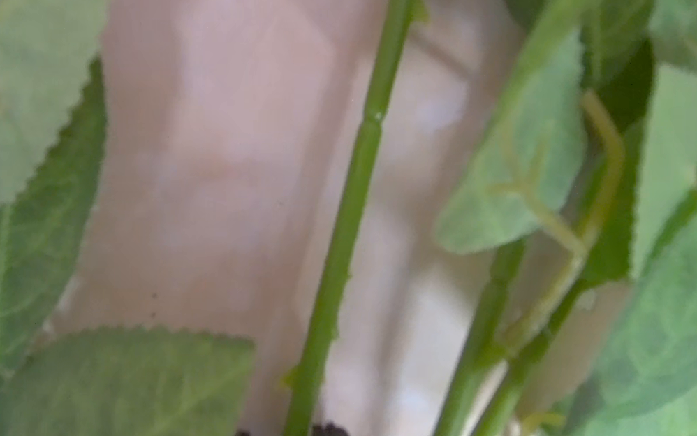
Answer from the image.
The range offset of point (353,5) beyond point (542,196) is 22 millimeters.
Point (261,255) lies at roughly 97 millimeters from the camera.
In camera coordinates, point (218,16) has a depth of 88 millimeters.
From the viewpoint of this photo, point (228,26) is 89 millimeters away.
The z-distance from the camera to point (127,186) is 86 millimeters.
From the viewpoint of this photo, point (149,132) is 86 millimeters away.
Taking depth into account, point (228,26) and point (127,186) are 36 millimeters apart.
